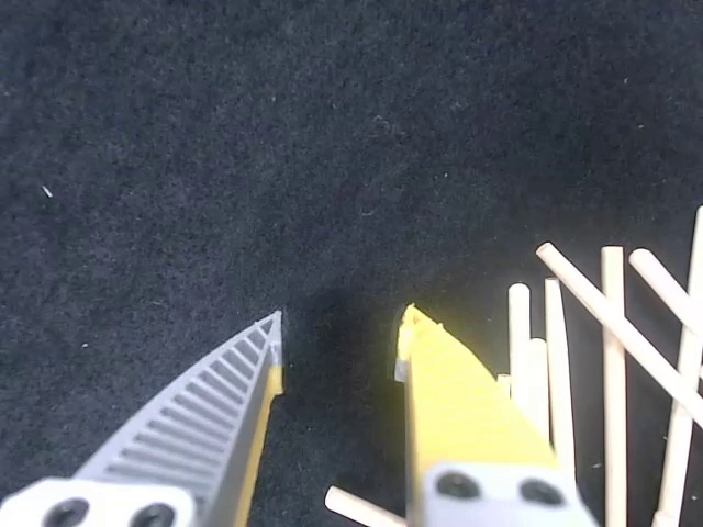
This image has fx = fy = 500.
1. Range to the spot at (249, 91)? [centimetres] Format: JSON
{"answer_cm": 14.0}
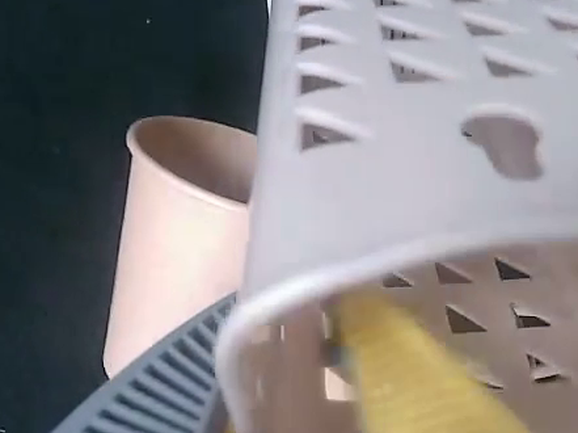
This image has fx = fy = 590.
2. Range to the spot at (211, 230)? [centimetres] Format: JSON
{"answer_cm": 17.7}
